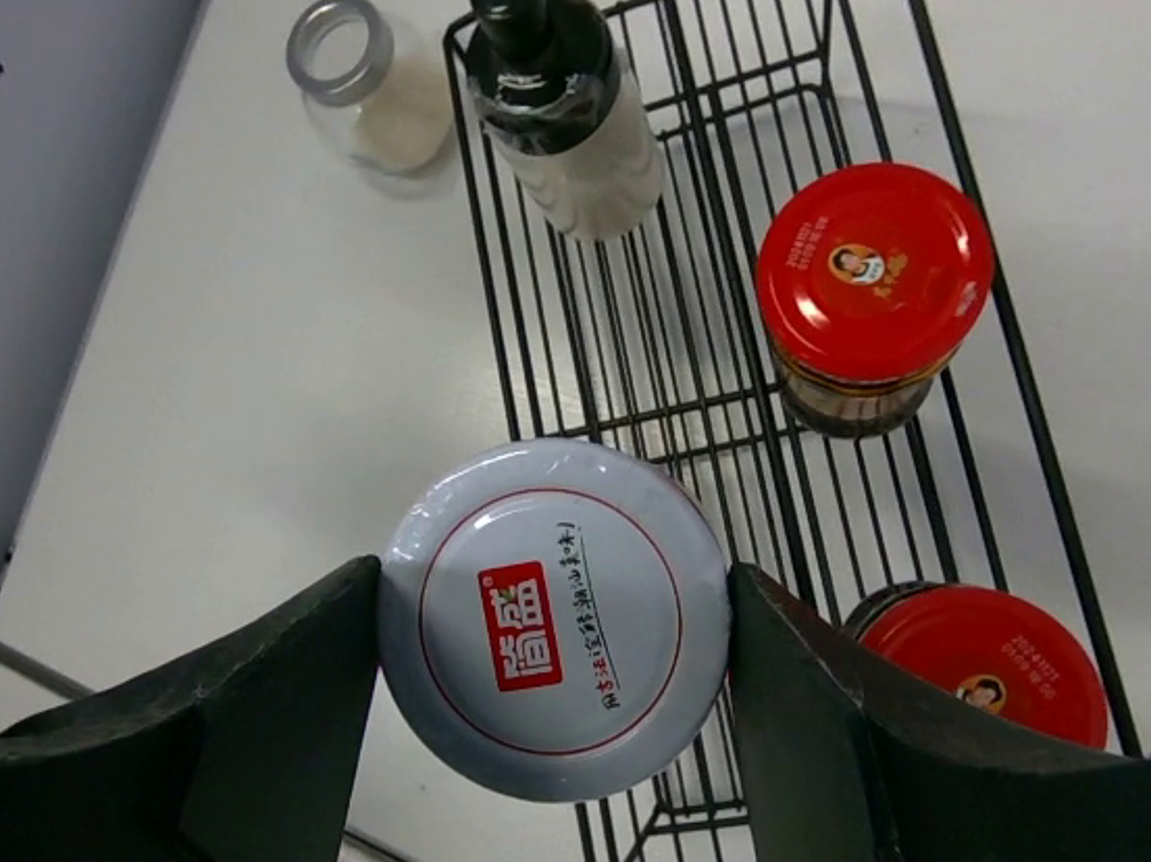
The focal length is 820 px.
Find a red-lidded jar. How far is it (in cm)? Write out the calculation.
Pixel: (873, 267)
Endpoints: (768, 232), (952, 354)
Span in pixels = sqrt((952 - 768)**2 + (354 - 232)**2) = 221 px
True span ~ 6.4 cm
Distance = focal length * true span / span in pixels = 820 * 6.4 / 221 = 23.7 cm
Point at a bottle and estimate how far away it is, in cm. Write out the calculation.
Pixel: (554, 90)
Endpoints: (486, 128), (634, 79)
Span in pixels = sqrt((634 - 486)**2 + (128 - 79)**2) = 156 px
True span ~ 6.0 cm
Distance = focal length * true span / span in pixels = 820 * 6.0 / 156 = 31.5 cm
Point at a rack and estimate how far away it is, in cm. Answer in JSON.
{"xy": [629, 344], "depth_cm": 54.0}
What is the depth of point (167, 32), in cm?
69.8
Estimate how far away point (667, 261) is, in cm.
54.0
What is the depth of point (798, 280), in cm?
24.1
